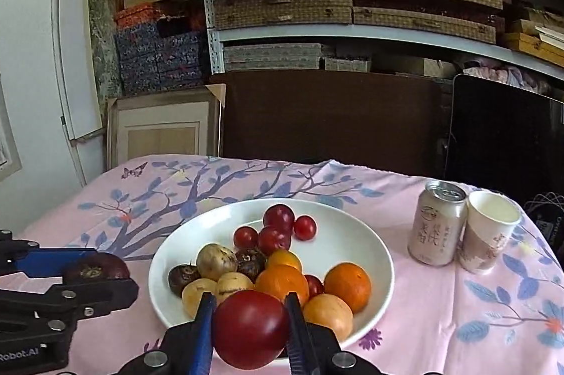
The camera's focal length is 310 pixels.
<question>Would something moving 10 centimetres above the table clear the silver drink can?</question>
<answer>yes</answer>
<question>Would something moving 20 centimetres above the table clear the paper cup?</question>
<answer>yes</answer>
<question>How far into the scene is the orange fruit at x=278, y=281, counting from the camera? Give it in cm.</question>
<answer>23.7 centimetres</answer>
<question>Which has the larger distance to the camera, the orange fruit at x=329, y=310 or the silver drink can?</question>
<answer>the silver drink can</answer>
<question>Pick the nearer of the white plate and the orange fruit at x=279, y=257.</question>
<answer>the orange fruit</answer>
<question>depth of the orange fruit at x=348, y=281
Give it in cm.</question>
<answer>26.3 centimetres</answer>
